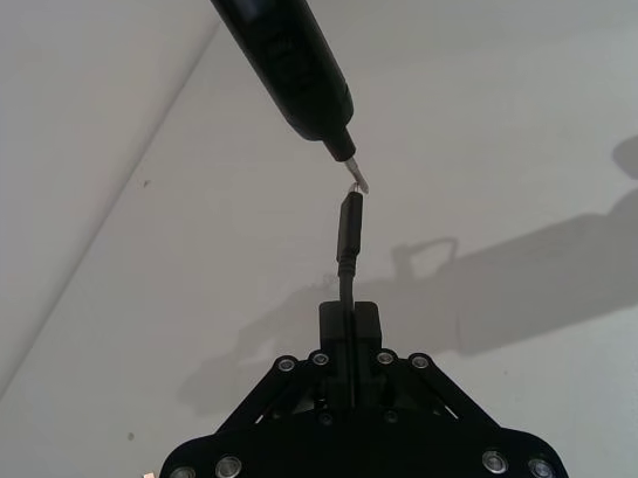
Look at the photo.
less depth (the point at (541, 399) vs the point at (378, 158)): The point at (541, 399)
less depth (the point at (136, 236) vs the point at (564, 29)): The point at (564, 29)
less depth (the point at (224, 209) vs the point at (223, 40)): The point at (224, 209)
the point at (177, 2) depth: 0.660 metres
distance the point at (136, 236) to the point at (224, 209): 0.109 metres
